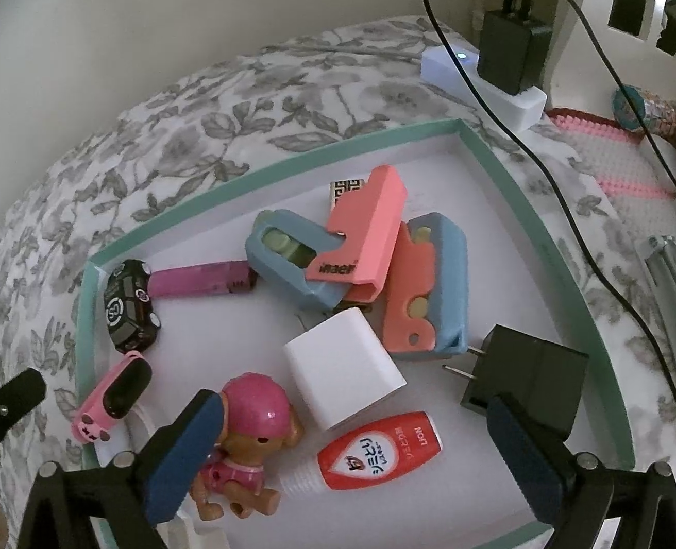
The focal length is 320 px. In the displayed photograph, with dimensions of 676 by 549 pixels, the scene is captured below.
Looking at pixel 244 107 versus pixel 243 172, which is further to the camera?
pixel 244 107

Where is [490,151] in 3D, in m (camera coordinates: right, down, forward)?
(0.091, -0.076, 0.166)

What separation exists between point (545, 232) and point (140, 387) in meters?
0.237

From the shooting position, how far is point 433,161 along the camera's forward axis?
20.2 cm

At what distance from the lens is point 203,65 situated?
38.1 centimetres

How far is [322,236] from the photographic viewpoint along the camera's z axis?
153mm

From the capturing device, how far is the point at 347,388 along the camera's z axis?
0.124 meters

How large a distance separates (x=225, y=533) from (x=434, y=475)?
0.390ft

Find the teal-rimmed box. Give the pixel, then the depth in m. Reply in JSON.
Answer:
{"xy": [517, 205], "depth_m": 0.158}

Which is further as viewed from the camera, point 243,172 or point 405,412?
point 243,172

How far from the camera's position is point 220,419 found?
0.320 ft

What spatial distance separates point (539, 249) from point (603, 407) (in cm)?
9.3

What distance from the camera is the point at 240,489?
0.111 metres

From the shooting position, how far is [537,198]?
0.182 m

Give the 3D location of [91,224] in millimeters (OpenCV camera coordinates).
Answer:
(-257, -58, 255)

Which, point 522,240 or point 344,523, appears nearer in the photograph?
point 344,523

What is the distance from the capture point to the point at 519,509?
10.6cm

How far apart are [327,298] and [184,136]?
0.258 m
